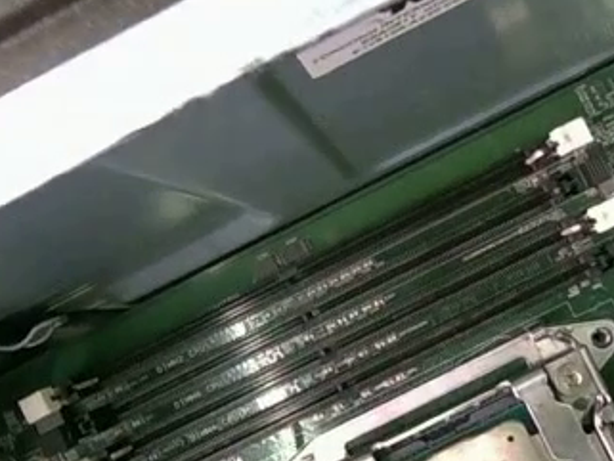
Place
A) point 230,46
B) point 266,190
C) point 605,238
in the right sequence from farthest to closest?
point 605,238
point 266,190
point 230,46

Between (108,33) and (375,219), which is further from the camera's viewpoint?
(375,219)

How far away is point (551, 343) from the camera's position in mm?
189

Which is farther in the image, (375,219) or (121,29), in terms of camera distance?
(375,219)

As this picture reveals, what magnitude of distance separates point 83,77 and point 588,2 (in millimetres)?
102

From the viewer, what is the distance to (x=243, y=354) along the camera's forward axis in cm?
20.3

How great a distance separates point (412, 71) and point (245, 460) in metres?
0.124

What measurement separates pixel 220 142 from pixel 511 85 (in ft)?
0.304

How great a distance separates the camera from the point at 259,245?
20.4 centimetres

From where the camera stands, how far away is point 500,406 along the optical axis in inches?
7.42

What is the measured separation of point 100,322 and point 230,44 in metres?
0.169

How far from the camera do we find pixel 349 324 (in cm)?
19.9

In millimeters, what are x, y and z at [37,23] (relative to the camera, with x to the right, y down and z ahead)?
(-18, -14, 55)

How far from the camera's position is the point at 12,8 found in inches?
2.14

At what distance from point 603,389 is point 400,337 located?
5.4 cm

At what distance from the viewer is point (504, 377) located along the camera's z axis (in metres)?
0.191

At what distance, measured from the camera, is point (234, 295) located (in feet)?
0.672

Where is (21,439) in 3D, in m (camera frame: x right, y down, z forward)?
(-0.077, 0.057, 0.214)

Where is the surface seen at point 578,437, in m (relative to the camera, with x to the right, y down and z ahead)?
(0.068, 0.052, 0.182)

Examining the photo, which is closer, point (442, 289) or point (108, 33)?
point (108, 33)

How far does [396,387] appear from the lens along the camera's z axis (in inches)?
7.72

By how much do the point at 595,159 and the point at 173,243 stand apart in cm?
10.1

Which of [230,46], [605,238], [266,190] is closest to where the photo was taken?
[230,46]
